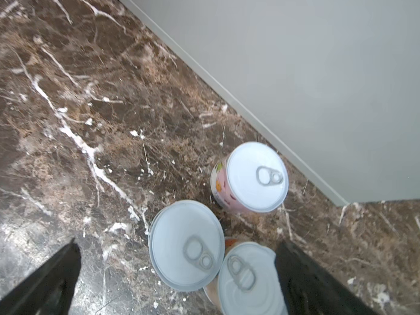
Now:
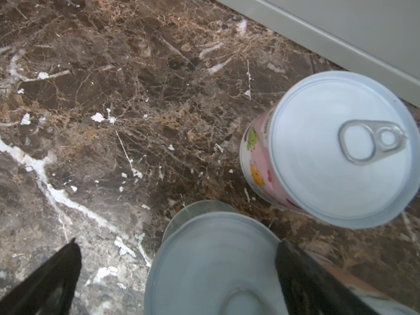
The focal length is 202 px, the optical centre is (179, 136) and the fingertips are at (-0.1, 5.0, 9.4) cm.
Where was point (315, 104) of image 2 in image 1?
[249, 155]
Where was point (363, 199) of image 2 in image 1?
[263, 201]
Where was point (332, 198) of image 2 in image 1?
[249, 197]
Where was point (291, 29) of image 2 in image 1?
[248, 117]
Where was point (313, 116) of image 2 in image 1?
[247, 160]
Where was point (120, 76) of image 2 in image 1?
[152, 113]
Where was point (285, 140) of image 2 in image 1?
[234, 167]
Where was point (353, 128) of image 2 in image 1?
[263, 169]
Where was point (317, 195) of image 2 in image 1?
[244, 195]
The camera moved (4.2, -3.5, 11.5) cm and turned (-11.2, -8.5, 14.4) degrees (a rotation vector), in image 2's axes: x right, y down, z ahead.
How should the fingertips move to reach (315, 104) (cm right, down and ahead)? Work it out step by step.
Match in image 1: (249, 155)
Lens distortion: small
Without the rotation = (249, 155) rotated by (11.2, 8.5, -14.4) degrees = (283, 92)
Disparity in x = 283 - 315 = -32 px
Pixels from centre = 283 - 179 = 104 px
Depth = (focal length * move right - pixels from centre * move ahead) / disparity = (202 * 4.2 - 104 * 11.5) / (-32) = (848.4 - 1196) / (-32) = -347.6 / (-32) = 10.9 cm
Right of the camera = (x - centre x) * depth / focal length = (315 - 179) * 10.9 / 202 = 7.3 cm
Down from the camera = (y - centre y) * depth / focal length = (104 - 136) * 10.9 / 202 = -1.7 cm
Offset = (right, down, depth) - fingertips = (7.3, -1.7, 10.9) - (-0.1, 5.0, 9.4) = (7.4, -6.7, 1.5) cm
Between the fingers? no
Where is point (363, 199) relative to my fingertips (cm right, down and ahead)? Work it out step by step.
Match in image 1: (263, 201)
Lens distortion: small, but non-square pixels can throw off triangulation
Estimated depth ~ 9.9 cm
Right of the camera ~ 9.1 cm
Down from the camera ~ 2.9 cm
Offset = (right, down, depth) - fingertips = (9.1, 2.9, 9.9) - (-0.1, 5.0, 9.4) = (9.2, -2.1, 0.5) cm
Between the fingers? no
